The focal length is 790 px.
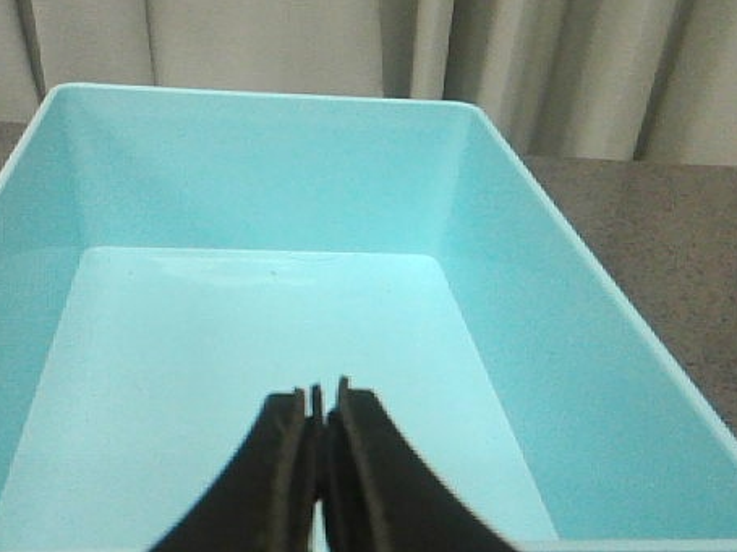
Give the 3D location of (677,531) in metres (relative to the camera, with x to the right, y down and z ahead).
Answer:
(0.090, 0.075, 0.243)

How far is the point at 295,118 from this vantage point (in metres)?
0.45

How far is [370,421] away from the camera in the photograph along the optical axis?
0.11 meters

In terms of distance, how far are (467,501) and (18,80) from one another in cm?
47.4

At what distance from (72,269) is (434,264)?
0.21m

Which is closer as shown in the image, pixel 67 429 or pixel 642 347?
pixel 642 347

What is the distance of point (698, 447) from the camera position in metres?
0.23

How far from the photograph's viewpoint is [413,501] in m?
0.09

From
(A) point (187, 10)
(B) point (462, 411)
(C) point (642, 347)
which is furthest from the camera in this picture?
(A) point (187, 10)

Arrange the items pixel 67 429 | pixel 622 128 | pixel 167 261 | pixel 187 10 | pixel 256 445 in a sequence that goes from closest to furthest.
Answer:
pixel 256 445, pixel 67 429, pixel 167 261, pixel 187 10, pixel 622 128

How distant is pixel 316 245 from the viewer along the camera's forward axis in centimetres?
49.1

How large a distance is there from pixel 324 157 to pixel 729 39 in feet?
1.30

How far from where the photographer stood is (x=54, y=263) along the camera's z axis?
0.40 m

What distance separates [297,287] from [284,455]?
14.28 inches

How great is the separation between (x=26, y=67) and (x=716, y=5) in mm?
545

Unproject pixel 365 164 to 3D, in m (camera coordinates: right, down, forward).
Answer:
(-0.002, -0.066, 0.466)

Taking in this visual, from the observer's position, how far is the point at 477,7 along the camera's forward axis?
0.64m

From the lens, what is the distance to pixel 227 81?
0.63 metres

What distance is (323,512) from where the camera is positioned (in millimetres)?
119

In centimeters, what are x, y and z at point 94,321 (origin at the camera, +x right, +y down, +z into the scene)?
(-14.3, 2.4, 40.9)

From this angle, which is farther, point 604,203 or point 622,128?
point 622,128

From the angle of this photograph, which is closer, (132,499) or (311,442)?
(311,442)

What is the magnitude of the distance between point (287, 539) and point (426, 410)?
300 millimetres
